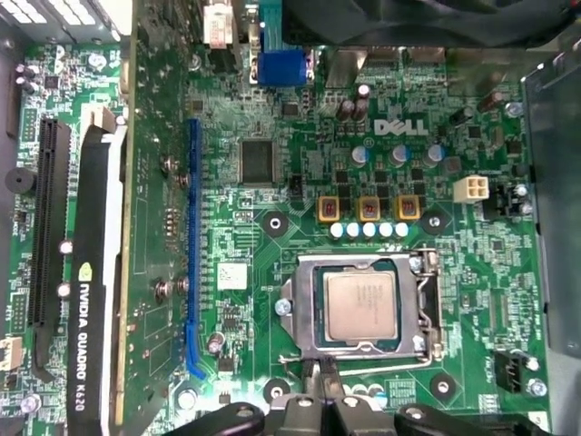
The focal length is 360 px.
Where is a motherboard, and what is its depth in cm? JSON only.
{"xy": [310, 220], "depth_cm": 16.8}
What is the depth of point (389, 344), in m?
0.16
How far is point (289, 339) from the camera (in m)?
0.16
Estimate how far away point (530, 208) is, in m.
0.16
